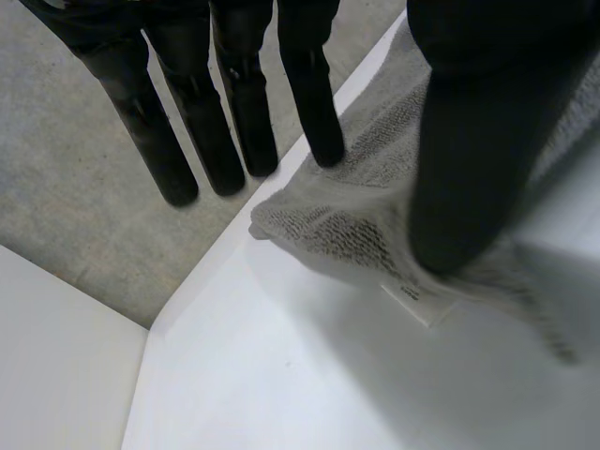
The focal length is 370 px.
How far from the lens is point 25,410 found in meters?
0.34

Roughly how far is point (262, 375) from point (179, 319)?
0.30 m

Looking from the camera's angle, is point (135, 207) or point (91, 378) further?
point (135, 207)

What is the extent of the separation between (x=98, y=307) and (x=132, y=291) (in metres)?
0.06

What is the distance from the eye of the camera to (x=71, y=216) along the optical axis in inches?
22.65

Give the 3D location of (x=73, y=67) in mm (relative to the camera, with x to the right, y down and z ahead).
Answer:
(-334, -237, 535)

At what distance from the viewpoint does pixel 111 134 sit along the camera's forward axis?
56.7 cm

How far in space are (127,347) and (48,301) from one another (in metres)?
0.12

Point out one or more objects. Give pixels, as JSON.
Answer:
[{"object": "small white label", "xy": [417, 302]}]

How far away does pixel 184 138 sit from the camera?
0.59 meters

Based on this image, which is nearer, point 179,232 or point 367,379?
point 367,379

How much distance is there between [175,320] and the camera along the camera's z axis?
20.24 inches

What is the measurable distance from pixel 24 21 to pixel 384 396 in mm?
656

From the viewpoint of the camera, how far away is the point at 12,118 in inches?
20.79

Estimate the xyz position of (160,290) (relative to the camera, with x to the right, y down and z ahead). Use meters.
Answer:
(-0.243, 0.108, 0.638)

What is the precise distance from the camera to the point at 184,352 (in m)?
0.40

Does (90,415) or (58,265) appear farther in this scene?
(58,265)

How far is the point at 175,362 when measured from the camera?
0.41m
